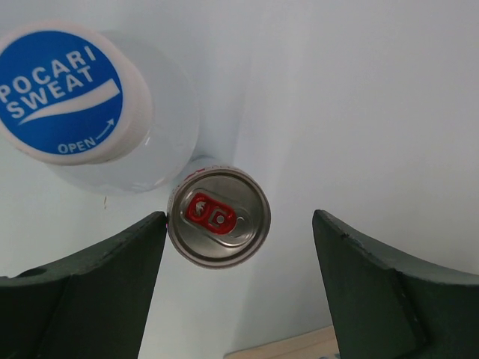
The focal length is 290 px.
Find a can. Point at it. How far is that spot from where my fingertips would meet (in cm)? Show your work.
Where the fingertips would meet: at (238, 216), depth ≈ 14.9 cm
Can: at (218, 207), depth ≈ 14.4 cm
Ahead = object depth - fingertip depth = 14.4 - 14.9 = -0.5 cm
Right of the fingertips ≈ -1.0 cm
Down from the fingertips ≈ -0.5 cm
Total distance = √(ahead² + right² + down²) = √((-0.5)² + (-1.0)² + (-0.5)²) = 1.2 cm
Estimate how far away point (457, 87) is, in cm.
32.0
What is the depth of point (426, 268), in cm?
7.5
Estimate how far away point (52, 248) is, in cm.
25.6
